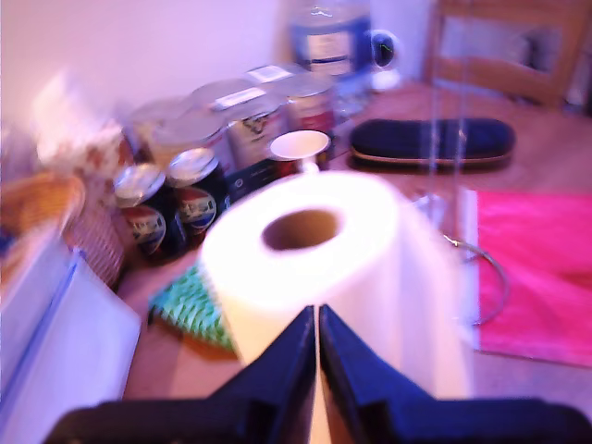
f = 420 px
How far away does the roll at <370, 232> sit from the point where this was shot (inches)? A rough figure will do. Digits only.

8

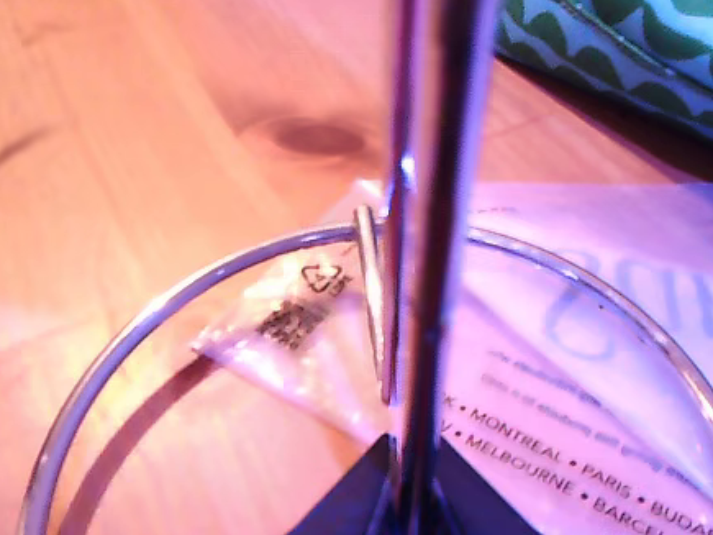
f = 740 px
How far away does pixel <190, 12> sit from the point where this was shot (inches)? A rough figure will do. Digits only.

11

